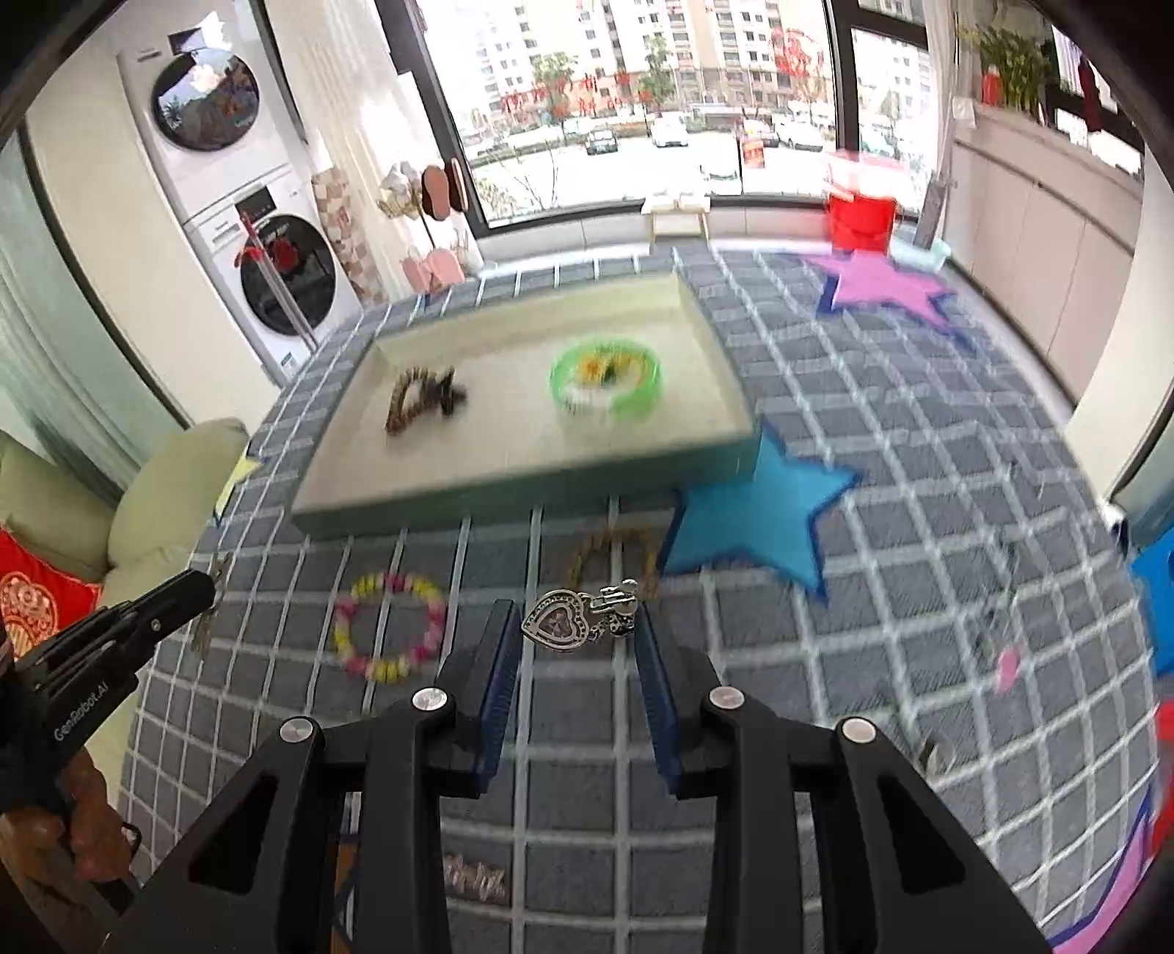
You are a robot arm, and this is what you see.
Please state where the purple star is relative to the camera as three numbers (x, y, z) in mm, using axes x right, y up, z backward. Answer: (294, 229, -350)
If the camera's axes are x right, y up, z backward, what are the coordinates of the silver heart pendant relative to the camera, in mm? Answer: (-5, -36, -129)
